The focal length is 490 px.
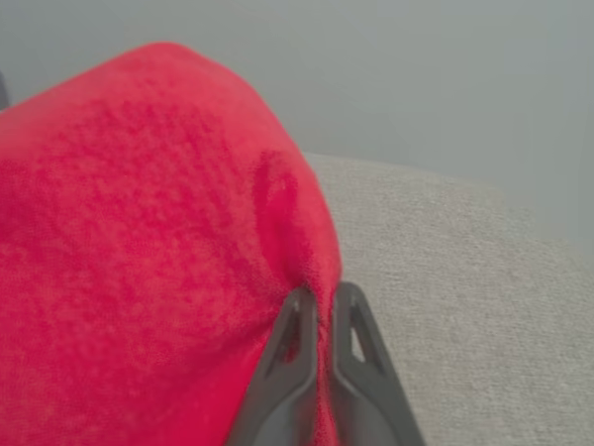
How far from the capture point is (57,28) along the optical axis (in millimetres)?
509

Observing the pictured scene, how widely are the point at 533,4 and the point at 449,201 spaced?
31.2cm

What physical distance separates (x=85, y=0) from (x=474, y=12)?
0.375 metres

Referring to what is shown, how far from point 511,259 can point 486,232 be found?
2.1 cm

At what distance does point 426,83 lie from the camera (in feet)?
1.735

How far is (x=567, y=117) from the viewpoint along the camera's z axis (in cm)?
54.3

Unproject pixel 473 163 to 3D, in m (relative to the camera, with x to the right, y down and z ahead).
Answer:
(0.212, -0.072, 0.588)

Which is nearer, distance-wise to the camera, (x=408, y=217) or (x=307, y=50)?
(x=408, y=217)

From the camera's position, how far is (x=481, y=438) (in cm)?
15.9

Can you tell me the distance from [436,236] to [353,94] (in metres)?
0.335

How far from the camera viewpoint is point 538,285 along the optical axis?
0.225 m

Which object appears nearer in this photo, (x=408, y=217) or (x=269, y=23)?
(x=408, y=217)

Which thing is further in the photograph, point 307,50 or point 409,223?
point 307,50

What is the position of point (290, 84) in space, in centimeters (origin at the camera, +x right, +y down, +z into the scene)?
(-0.7, -14.8, 53.7)

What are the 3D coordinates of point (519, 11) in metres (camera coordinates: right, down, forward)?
(0.213, -0.203, 0.474)

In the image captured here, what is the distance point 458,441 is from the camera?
15.7 cm

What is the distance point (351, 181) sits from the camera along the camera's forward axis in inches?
10.47

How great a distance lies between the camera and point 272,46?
20.11 inches

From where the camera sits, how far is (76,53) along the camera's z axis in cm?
52.5

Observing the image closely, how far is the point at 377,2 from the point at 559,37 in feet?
0.611

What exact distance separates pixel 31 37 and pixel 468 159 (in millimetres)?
494
